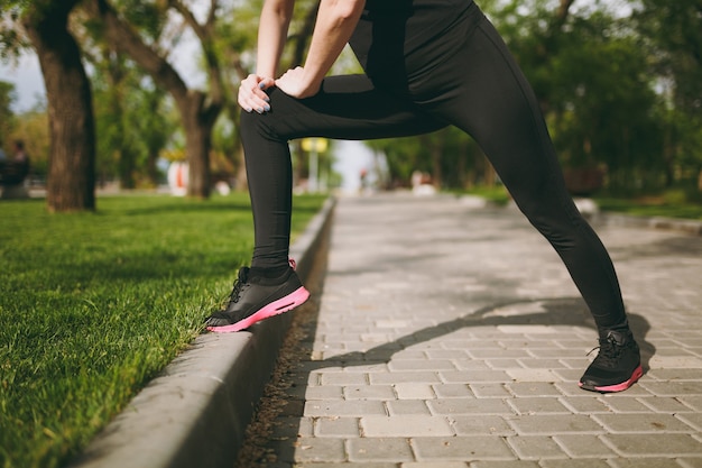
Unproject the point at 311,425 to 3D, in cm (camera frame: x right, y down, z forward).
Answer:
(-15, 72, 241)

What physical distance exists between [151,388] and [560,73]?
61.8ft

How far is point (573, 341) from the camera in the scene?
3693mm

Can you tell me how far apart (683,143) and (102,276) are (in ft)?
76.7

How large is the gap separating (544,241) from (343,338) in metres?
6.73

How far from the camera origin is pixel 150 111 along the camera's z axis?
3475 cm

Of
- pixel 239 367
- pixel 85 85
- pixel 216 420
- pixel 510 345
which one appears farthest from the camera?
pixel 85 85

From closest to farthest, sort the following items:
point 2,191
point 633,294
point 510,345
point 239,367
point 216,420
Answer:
point 216,420 < point 239,367 < point 510,345 < point 633,294 < point 2,191

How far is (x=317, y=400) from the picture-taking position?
8.82ft

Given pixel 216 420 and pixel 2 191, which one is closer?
pixel 216 420

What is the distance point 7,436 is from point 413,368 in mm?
1949

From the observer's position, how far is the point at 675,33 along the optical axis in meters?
15.5

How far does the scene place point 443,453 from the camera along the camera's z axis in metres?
2.13

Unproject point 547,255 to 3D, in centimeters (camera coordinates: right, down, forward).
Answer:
(250, 27, 817)

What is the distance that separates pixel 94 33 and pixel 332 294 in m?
11.7

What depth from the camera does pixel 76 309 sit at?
3242mm

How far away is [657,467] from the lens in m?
2.00

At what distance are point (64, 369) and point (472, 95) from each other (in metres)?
1.80

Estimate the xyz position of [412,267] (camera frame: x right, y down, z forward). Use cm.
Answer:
(67, 37, 709)

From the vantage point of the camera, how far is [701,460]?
2.04m

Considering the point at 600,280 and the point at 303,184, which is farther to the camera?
the point at 303,184

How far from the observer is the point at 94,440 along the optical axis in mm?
1581

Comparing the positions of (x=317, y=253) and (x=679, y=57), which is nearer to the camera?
(x=317, y=253)
